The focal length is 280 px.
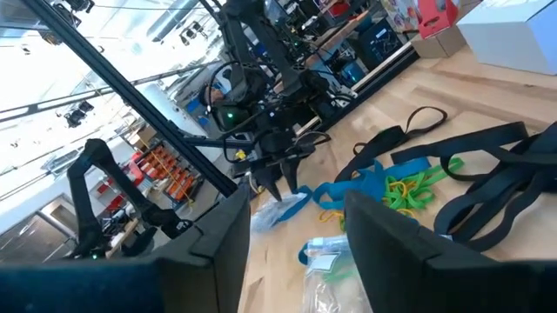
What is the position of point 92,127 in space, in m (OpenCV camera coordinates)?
(-2.836, -0.428, 4.313)

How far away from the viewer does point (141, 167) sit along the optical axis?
14.414 ft

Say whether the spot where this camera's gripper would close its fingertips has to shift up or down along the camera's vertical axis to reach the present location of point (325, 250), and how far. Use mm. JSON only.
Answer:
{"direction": "down", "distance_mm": 87}

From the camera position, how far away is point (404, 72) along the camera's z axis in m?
0.664

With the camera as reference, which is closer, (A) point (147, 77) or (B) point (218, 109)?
(B) point (218, 109)

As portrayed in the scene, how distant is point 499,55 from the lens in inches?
15.57

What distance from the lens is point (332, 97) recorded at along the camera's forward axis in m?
0.733

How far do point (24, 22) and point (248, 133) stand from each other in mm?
4198

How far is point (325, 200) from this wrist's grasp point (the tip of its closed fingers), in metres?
0.372

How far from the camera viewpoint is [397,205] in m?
0.330

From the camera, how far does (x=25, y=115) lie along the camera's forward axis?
11.974 ft

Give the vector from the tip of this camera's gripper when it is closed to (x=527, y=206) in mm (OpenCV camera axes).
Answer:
(200, 25, 127)

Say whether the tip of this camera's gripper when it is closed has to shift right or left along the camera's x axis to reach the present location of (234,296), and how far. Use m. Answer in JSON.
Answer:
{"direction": "left", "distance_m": 0.022}

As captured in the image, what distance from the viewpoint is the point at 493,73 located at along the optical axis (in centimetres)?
41.6

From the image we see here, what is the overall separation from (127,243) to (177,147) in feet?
8.691

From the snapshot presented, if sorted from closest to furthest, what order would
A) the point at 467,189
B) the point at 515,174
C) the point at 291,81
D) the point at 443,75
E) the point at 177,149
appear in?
1. the point at 515,174
2. the point at 467,189
3. the point at 443,75
4. the point at 291,81
5. the point at 177,149

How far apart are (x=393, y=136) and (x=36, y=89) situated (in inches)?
186.78

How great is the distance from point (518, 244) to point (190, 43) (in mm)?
4896

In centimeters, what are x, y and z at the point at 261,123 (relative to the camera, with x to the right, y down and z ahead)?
(-3.2, -6.2, 56.2)

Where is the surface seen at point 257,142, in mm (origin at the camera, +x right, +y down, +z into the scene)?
(-39, -25, 547)

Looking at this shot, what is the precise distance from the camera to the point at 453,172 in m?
0.321

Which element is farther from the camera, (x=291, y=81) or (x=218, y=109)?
(x=291, y=81)

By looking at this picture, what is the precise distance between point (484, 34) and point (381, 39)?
194.1 centimetres

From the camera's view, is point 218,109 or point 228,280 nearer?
point 228,280

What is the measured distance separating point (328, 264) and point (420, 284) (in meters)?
0.247

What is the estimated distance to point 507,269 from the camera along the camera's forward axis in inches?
1.68

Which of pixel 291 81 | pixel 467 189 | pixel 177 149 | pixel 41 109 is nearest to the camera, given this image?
pixel 467 189
